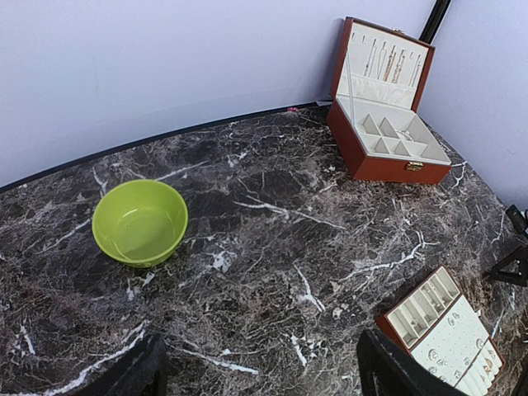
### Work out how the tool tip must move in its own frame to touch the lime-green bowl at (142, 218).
15.1 centimeters left, 7.4 centimeters down and 24.0 centimeters forward

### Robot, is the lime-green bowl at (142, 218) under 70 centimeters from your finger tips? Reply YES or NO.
YES

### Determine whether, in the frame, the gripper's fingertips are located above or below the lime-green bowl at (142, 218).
below

